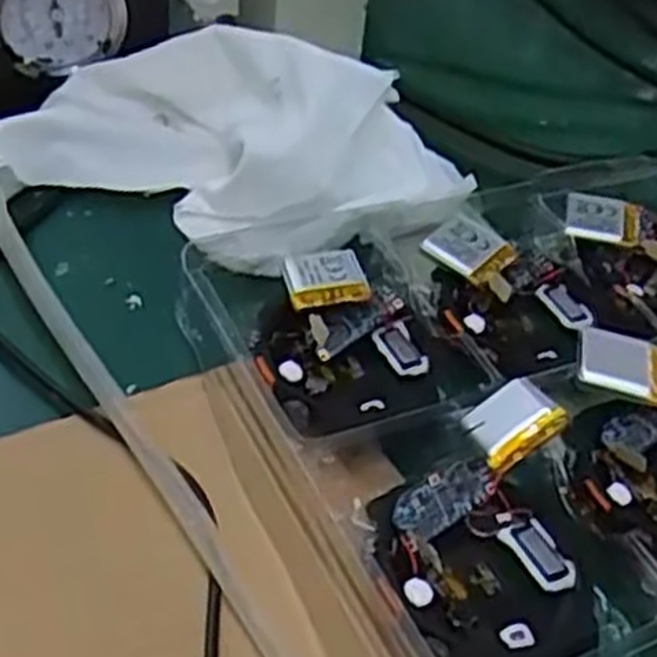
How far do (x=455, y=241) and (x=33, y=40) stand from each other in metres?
0.167

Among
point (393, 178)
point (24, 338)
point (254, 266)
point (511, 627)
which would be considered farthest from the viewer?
point (393, 178)

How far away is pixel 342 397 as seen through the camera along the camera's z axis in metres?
0.251

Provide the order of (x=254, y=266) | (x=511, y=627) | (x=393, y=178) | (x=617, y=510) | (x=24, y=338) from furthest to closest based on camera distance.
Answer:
(x=393, y=178), (x=254, y=266), (x=24, y=338), (x=617, y=510), (x=511, y=627)

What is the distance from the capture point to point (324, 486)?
0.773ft

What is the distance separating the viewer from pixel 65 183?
0.315 meters

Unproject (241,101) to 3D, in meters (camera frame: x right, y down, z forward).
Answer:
(-0.030, -0.078, 0.333)

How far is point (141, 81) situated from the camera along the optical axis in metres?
0.342

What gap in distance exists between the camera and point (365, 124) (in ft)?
1.060

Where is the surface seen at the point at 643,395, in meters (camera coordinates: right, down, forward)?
(0.081, 0.017, 0.247)

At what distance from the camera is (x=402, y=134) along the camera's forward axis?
34.0 cm

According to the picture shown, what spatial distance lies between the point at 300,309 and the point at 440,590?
0.281 feet

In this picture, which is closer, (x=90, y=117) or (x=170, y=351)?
(x=170, y=351)

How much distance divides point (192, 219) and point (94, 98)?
6.4 cm

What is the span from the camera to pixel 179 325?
28.1 centimetres

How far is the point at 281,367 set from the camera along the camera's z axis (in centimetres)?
25.1

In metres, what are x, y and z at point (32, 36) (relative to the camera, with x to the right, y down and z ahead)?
(-0.103, -0.101, 0.340)

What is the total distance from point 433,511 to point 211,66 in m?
0.191

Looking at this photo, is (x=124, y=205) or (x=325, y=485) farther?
(x=124, y=205)

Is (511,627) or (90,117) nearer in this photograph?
(511,627)

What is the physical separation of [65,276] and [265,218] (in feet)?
0.210

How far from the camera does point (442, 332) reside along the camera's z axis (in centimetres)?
27.1

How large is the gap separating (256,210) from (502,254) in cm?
7.8
